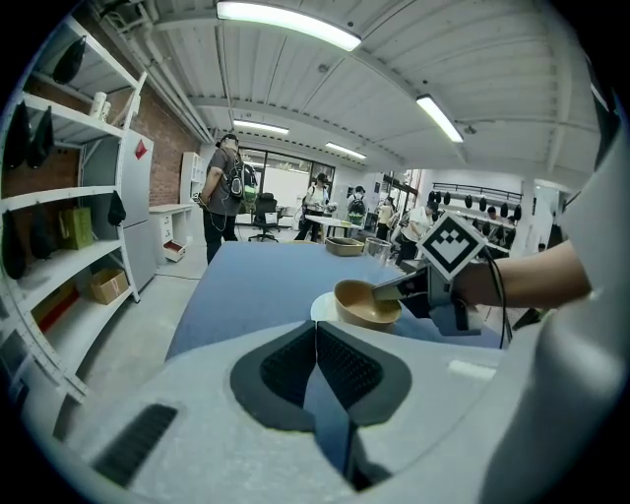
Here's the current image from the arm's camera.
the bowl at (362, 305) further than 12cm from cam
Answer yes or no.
yes

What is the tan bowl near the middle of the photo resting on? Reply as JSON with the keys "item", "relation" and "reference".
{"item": "tan bowl", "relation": "on", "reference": "white plate"}

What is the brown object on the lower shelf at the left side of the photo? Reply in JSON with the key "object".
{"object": "cardboard box"}

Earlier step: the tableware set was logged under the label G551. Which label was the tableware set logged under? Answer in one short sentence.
The tableware set was logged under the label G551.

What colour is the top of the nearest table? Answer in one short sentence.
The top of the nearest table is blue.

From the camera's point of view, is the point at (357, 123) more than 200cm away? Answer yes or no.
yes

